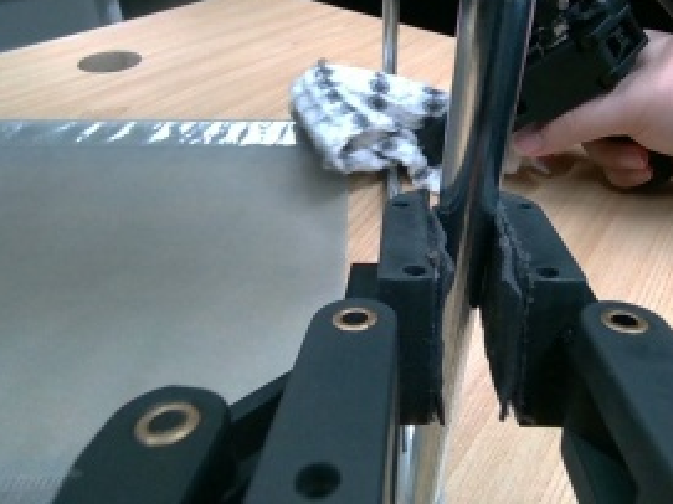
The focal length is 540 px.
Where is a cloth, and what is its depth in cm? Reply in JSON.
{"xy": [363, 115], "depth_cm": 32.0}
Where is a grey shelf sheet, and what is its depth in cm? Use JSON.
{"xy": [103, 254], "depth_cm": 26.7}
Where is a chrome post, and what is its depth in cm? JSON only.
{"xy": [485, 95], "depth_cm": 8.5}
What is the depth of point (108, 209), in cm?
29.6
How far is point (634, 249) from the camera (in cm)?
29.1
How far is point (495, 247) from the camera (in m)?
0.095
